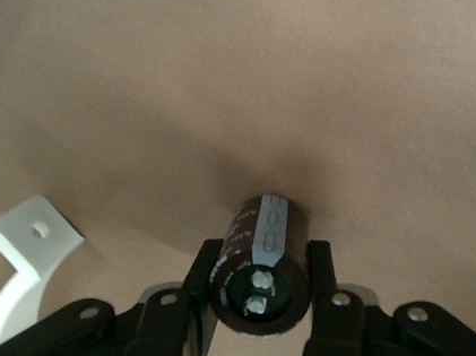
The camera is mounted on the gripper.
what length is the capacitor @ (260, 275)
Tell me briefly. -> Probably 4.7 cm.
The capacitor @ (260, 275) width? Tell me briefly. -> Looks like 2.8 cm.
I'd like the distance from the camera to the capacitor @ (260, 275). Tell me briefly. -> Close to 12.7 cm.
